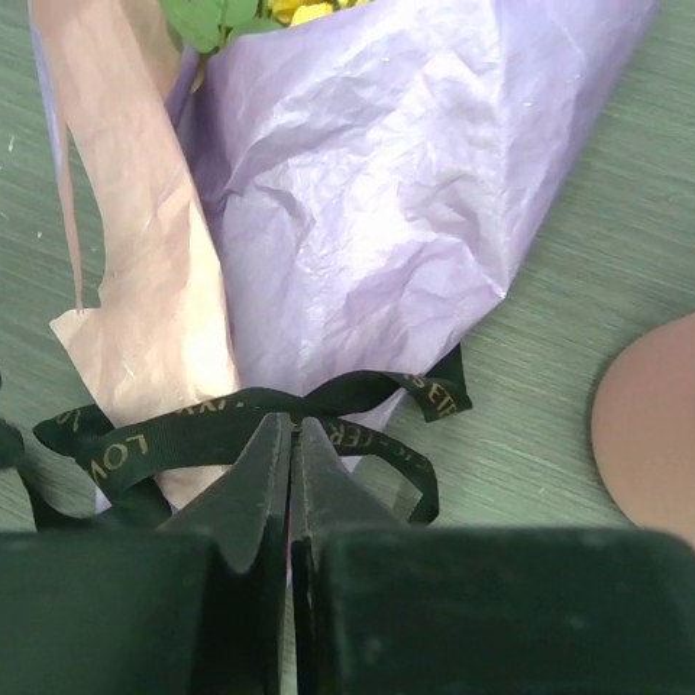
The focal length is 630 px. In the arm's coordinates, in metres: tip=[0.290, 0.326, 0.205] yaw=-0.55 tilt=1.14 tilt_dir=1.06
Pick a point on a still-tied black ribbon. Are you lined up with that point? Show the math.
Still-tied black ribbon: pixel (199, 435)
Spot straight below the gripper: (321, 483)
Gap right in the picture ≈ -0.041 m
Gap up in the picture ≈ 0.010 m
Picture right, in the arm's axes = (cos(yaw), sin(yaw)) = (cos(-0.55), sin(-0.55)) = (0.853, -0.523)
Picture up, in the arm's axes = (-sin(yaw), cos(yaw)) = (0.523, 0.853)
Move = gap right · picture right + gap up · picture up = -0.041 · (0.853, -0.523) + 0.010 · (0.523, 0.853) = (-0.030, 0.030) m
Goal = tip + move = (0.290, 0.326) + (-0.030, 0.030) = (0.260, 0.356) m
Length of the move = √((-0.030)² + 0.030²) = 0.042 m
Lined up (within 0.02 m)? 0.042 ≥ 0.02, so no
